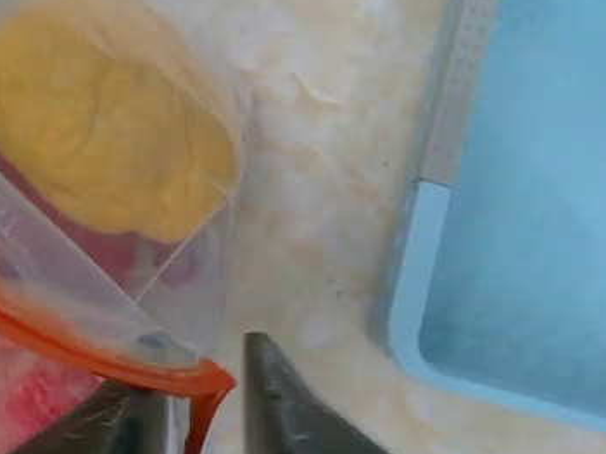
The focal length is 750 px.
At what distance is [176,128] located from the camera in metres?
0.216

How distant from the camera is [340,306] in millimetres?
329

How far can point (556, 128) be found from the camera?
352 mm

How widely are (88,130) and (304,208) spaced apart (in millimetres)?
144

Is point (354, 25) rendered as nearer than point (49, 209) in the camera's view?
No

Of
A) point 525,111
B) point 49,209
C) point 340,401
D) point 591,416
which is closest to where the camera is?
point 49,209

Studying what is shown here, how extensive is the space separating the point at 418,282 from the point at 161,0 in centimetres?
17.4

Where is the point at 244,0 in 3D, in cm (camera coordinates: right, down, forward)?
(-2.7, -10.1, 33.5)

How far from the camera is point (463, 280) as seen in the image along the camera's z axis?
0.337m

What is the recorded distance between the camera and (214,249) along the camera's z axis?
12.55 inches

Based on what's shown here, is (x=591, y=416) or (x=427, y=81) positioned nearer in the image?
(x=591, y=416)

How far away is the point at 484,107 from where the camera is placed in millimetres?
347

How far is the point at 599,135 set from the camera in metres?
0.355

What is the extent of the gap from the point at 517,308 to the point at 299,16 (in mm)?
162

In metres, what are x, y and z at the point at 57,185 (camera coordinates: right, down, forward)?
(-0.069, -0.012, 0.204)

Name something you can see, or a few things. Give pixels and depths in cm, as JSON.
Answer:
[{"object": "yellow mango", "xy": [90, 126], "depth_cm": 20.0}]

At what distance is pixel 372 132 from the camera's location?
33.9 centimetres

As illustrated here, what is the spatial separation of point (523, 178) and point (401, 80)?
0.070 metres
